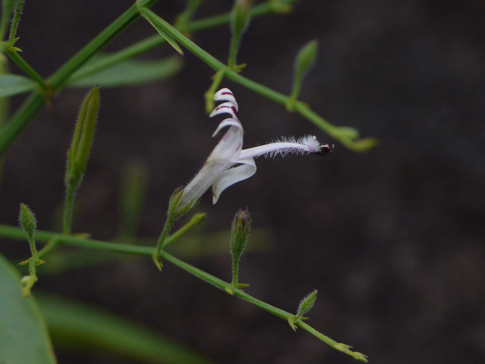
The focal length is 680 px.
Given the narrow green leaf located at 126,72 and the hairy flower tube, return the one closer to the camera. the hairy flower tube
Tell me how far into the scene the green seed pod located at 82,137 sits, measured from the camera. (in inches) approx. 2.7 inches
What's the range from the camera to the thin branching stem located at 259,88 in inches? approx. 3.0 inches
